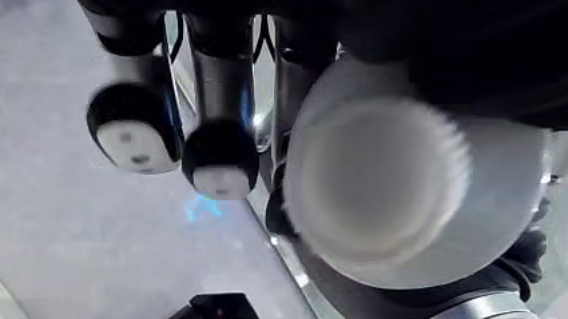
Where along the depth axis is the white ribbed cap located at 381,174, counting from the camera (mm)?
~84 mm.
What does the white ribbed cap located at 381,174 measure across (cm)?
~4.4 cm.
